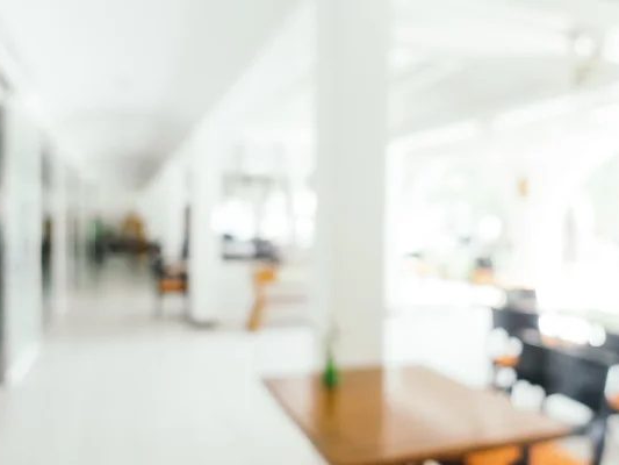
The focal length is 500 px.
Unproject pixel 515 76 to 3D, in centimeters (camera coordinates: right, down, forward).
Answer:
(230, -175, 564)

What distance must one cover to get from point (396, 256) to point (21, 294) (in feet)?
16.1

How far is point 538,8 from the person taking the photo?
295 centimetres

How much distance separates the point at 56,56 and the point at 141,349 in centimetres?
293

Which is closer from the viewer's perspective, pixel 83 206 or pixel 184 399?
pixel 184 399

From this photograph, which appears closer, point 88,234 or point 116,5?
point 116,5

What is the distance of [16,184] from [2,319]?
119 centimetres

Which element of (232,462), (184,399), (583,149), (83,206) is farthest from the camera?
(83,206)

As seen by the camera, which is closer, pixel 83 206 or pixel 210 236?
pixel 210 236

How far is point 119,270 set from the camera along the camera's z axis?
45.0ft

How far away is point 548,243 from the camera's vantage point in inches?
325

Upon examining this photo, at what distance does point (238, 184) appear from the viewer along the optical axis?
981cm

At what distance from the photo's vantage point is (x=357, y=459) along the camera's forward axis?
1.34 meters

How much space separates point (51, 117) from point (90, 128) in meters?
1.12

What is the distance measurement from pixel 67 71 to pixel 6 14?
135 centimetres

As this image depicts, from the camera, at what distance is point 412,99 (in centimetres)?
679

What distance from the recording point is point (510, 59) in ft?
16.1

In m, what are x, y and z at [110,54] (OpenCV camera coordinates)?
(-1.61, -1.45, 4.01)

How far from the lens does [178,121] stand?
653cm

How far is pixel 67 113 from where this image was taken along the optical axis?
6.23 m

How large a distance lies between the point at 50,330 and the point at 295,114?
14.7 feet

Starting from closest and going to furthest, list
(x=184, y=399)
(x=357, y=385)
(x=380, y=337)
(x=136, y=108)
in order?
(x=357, y=385) < (x=380, y=337) < (x=184, y=399) < (x=136, y=108)

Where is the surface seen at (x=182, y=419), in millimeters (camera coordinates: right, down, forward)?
(-859, 1264, 3359)
